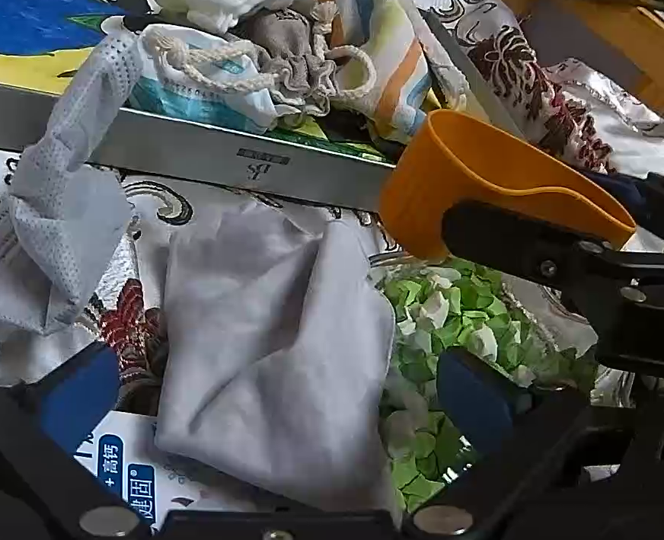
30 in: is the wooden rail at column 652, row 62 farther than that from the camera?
no

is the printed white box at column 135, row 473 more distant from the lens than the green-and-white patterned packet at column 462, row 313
no

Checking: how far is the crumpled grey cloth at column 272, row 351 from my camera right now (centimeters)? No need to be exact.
approximately 15 cm

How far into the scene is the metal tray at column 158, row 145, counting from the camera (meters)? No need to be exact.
approximately 0.23 m

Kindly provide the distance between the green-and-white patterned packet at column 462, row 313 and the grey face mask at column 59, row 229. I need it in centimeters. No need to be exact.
approximately 15 cm

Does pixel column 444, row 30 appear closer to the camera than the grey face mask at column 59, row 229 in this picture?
no

